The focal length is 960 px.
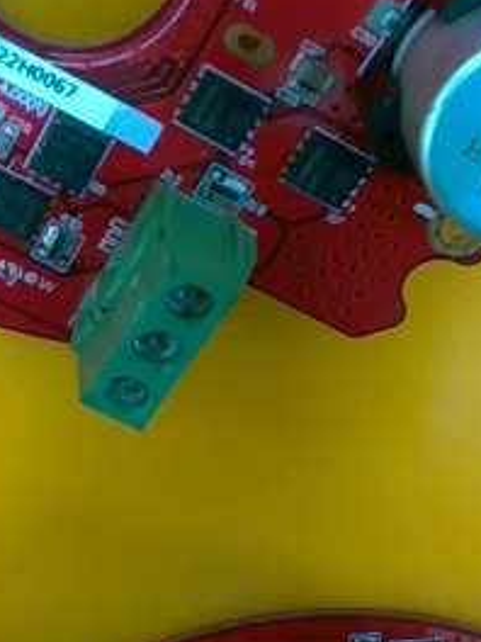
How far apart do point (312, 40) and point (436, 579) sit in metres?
0.064

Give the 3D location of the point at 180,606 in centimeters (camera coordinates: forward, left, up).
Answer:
(11.0, 0.7, -3.2)

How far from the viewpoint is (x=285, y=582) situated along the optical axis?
0.110 m

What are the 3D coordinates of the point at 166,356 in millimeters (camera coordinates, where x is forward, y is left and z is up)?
(78, 6, -3)

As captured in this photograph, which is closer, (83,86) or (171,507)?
(83,86)

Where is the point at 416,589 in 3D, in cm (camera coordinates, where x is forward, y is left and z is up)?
(11.2, -2.0, -3.0)

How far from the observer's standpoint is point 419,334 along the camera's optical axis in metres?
0.098

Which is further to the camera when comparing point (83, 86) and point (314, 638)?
point (314, 638)

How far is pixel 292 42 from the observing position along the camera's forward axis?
78 millimetres

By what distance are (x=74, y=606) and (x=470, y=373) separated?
0.051 metres

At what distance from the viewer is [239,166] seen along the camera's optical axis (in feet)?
0.274

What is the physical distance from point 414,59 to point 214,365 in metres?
0.039

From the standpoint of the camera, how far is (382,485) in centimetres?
10.6

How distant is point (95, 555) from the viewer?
0.106m

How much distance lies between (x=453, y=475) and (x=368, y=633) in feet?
0.071

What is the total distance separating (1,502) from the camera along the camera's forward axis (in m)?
0.102

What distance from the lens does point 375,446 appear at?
0.339 feet

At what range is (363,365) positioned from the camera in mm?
99

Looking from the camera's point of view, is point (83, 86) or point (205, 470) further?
point (205, 470)
